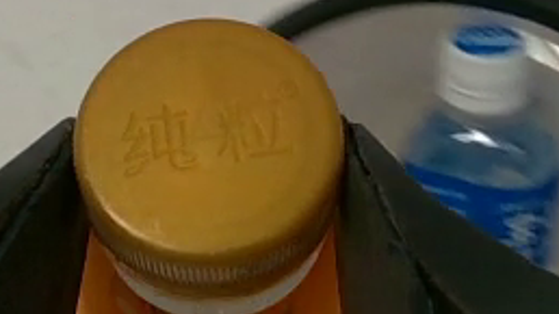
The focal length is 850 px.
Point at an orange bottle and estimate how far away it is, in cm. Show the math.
Position in the image: (209, 124)
Edges: (92, 229), (332, 229)
Size in the image = 332 - 92 = 240 px
True size: about 3.4 cm
Distance = focal length * true size / size in the image = 850 * 3.4 / 240 = 12.0 cm
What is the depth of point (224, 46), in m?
0.131
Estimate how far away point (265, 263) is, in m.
0.116
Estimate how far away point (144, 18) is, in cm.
56.8
